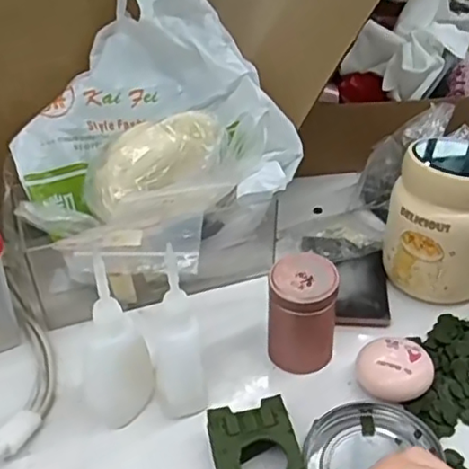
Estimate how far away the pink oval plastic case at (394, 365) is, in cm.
40.6
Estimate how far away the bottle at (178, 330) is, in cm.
36.8
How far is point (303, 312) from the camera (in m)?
0.40
